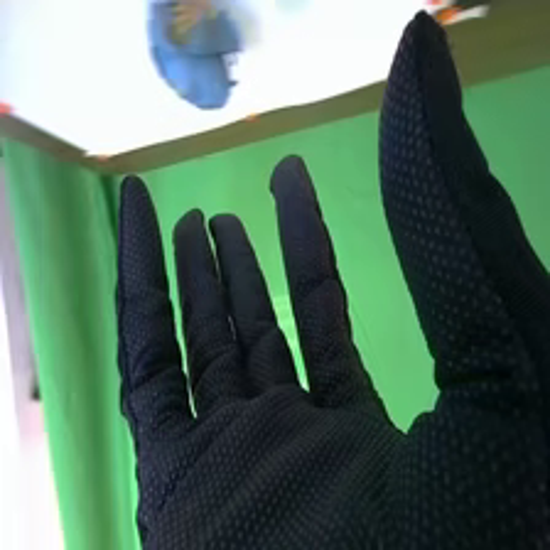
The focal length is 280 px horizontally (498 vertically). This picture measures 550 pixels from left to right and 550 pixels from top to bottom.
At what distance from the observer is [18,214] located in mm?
687

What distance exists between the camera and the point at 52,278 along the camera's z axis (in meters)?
0.724

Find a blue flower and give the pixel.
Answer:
(195, 60)

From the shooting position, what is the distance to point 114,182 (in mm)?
821

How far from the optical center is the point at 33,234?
700mm

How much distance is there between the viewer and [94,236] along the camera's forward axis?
787mm
